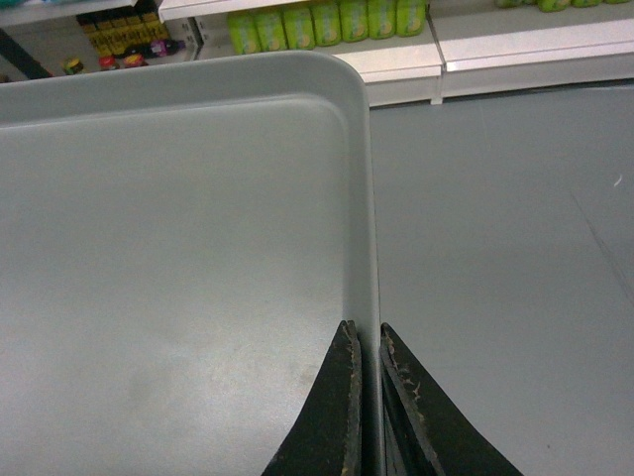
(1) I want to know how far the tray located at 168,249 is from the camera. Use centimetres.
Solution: 12.7 centimetres, roughly.
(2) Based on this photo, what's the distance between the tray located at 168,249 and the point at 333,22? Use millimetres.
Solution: 1486 millimetres or so.
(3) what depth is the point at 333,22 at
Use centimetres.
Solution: 138.5 centimetres or so.
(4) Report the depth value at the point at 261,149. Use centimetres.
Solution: 14.8 centimetres, roughly.
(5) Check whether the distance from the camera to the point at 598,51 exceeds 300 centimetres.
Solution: No.
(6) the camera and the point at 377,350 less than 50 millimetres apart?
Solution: No.
